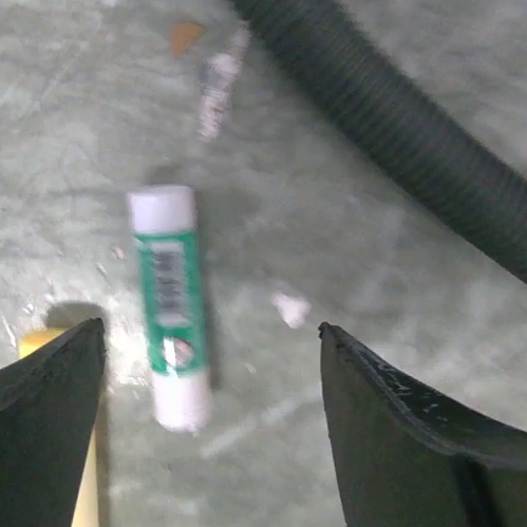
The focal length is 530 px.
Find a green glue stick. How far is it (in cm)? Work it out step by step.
Pixel: (161, 203)
Opposite edges: (160, 186), (182, 431)
Size in the image = sqrt((182 - 160)^2 + (431 - 186)^2) = 246 px
Actual size: about 8.3 cm
Distance from the camera = focal length * actual size / size in the image = 530 * 8.3 / 246 = 17.9 cm
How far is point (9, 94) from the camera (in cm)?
16.5
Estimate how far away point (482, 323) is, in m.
0.183
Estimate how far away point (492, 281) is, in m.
0.178
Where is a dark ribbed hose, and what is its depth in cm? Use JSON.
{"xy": [491, 206], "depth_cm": 15.5}
